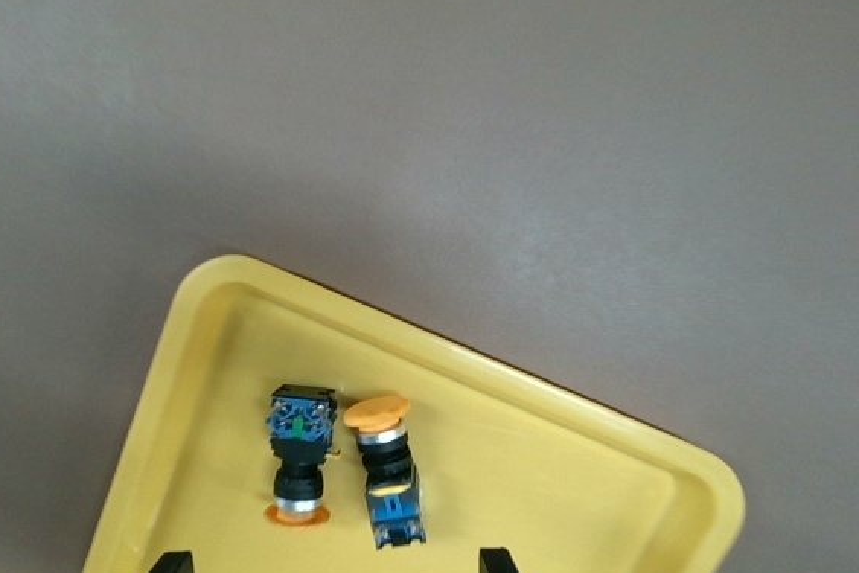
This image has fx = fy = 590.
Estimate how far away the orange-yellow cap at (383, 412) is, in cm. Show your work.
Real span ≈ 3.7 cm
Opposite edges: (344, 423), (410, 406)
Span in the image = √((410 - 344)² + (423 - 406)²) = 68 px
Depth = focal length · real span / span in the image = 590 · 3.7 / 68 = 32.1 cm
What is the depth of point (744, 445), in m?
0.33
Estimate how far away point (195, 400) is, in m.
0.36
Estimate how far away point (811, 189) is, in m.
0.31
